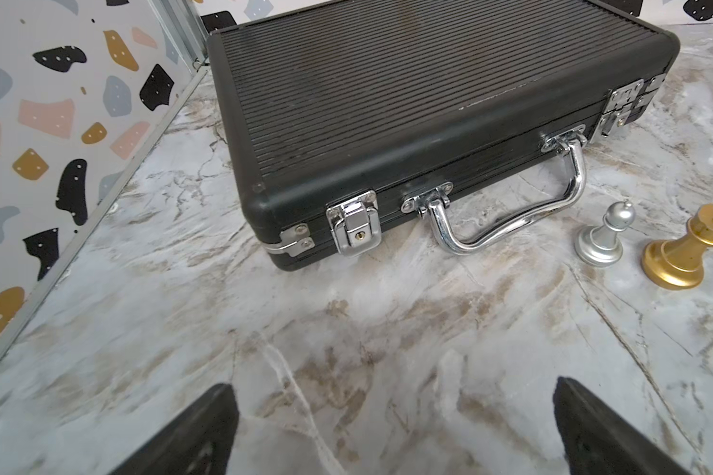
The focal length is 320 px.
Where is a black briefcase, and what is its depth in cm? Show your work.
Pixel: (398, 94)
Edges: (233, 170), (677, 54)
Size in pixels = sqrt((677 - 233)^2 + (170 - 54)^2) = 459 px
Real size ≈ 28.8 cm
Depth = focal length * real size / size in pixels = 320 * 28.8 / 459 = 20.1 cm
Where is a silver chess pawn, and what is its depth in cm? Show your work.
Pixel: (599, 247)
Edges: (582, 258), (634, 216)
Size in pixels = sqrt((634 - 582)^2 + (258 - 216)^2) = 67 px
Real size ≈ 3.6 cm
Depth = focal length * real size / size in pixels = 320 * 3.6 / 67 = 17.2 cm
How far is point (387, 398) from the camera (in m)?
0.159
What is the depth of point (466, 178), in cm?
20.4
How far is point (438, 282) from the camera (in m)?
0.193
